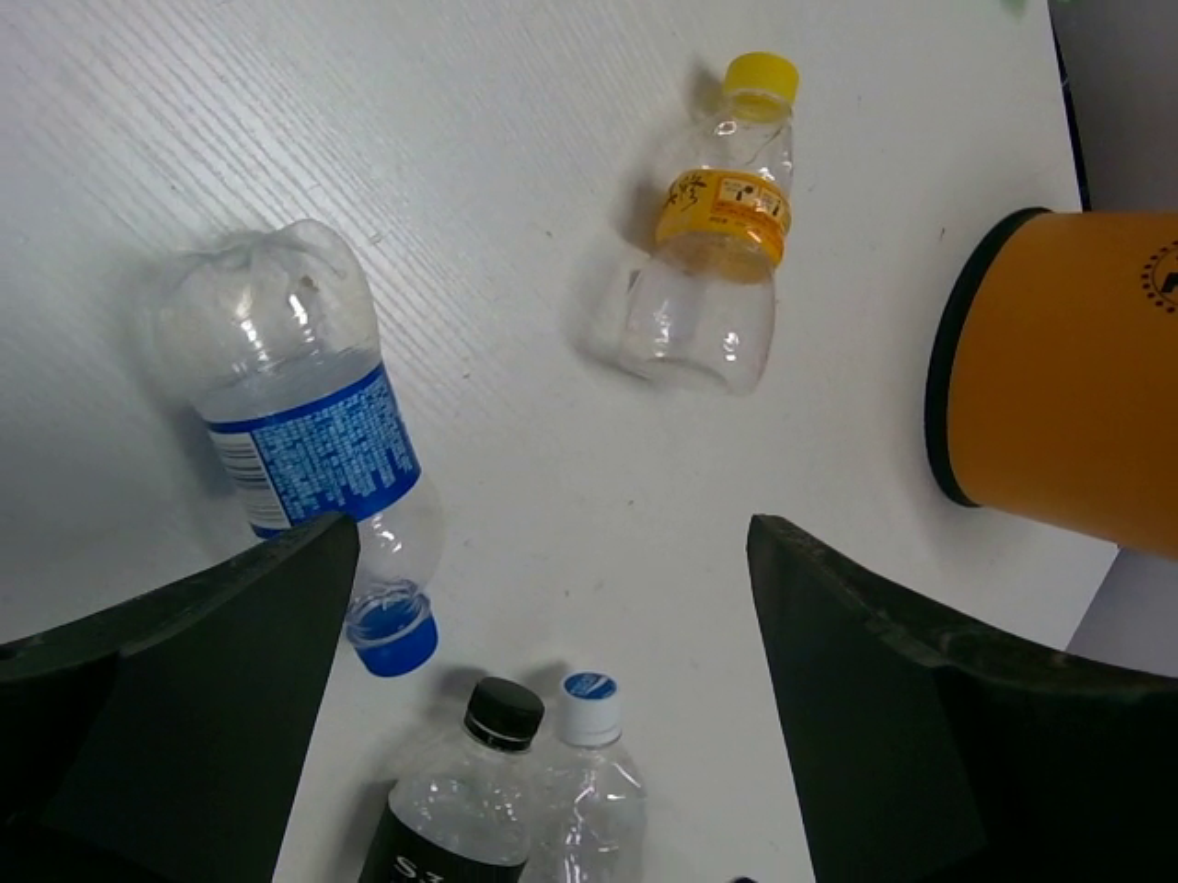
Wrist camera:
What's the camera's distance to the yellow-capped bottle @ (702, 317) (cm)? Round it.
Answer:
I'd say 30cm.
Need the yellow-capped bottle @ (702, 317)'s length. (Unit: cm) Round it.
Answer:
Looks like 15cm.
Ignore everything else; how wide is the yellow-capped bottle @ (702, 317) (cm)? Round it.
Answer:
Roughly 5cm.
